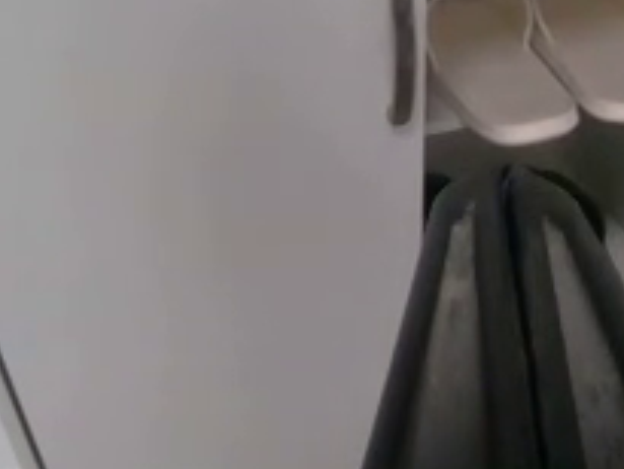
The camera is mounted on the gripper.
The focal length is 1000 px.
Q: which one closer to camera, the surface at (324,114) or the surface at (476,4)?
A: I'd say the surface at (324,114).
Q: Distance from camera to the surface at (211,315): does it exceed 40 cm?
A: Yes.
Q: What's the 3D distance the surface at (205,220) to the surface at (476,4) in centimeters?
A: Around 25.1 cm.
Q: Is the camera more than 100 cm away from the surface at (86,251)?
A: No.
